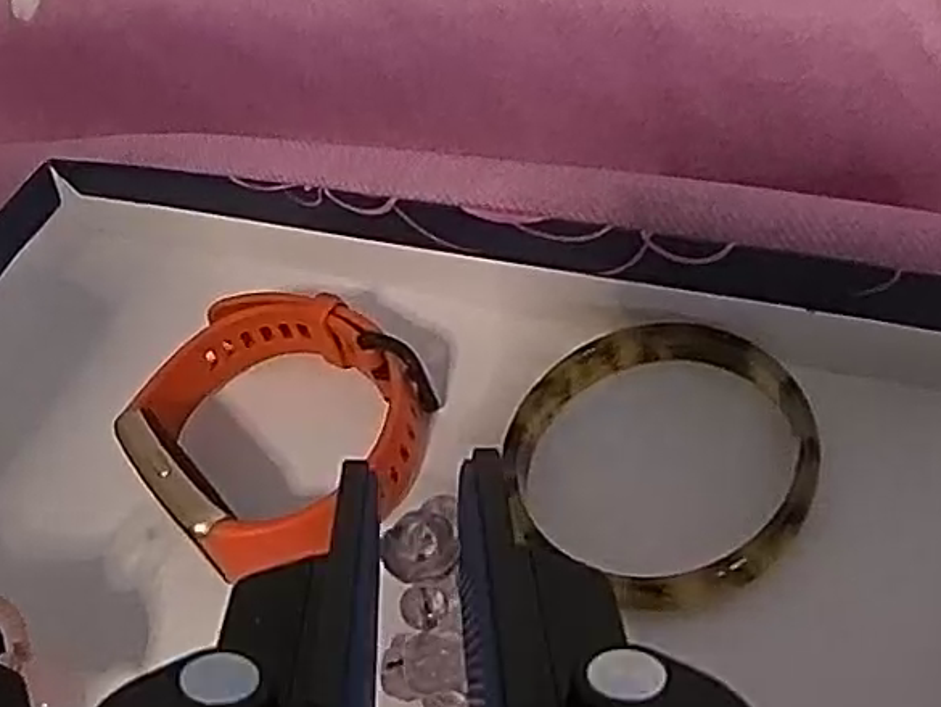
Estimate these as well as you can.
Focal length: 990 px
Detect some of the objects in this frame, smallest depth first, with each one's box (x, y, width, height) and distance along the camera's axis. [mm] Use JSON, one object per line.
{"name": "tortoiseshell bangle", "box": [503, 322, 319, 290], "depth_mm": 200}
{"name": "orange smart band", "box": [114, 291, 324, 292], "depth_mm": 230}

